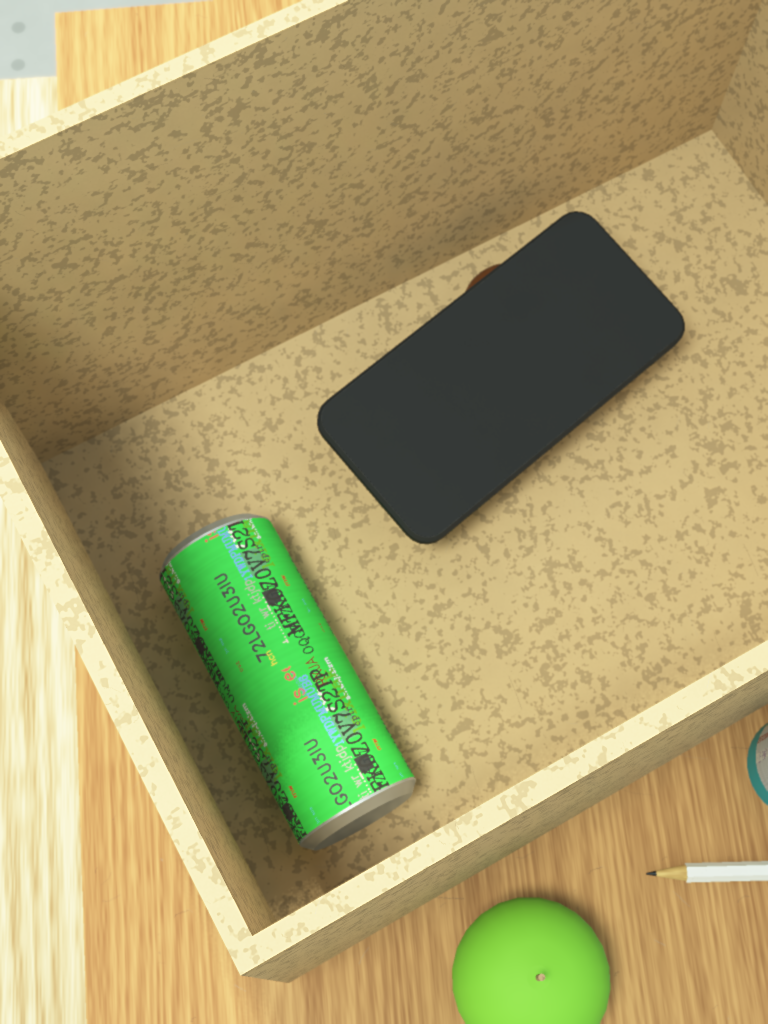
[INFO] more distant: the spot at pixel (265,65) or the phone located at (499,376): phone located at (499,376)
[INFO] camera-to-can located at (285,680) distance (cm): 55.4
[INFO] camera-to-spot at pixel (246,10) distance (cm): 72.5
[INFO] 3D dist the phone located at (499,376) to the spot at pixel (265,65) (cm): 18.5
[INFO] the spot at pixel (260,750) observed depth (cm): 55.8
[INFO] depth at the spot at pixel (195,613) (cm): 57.2
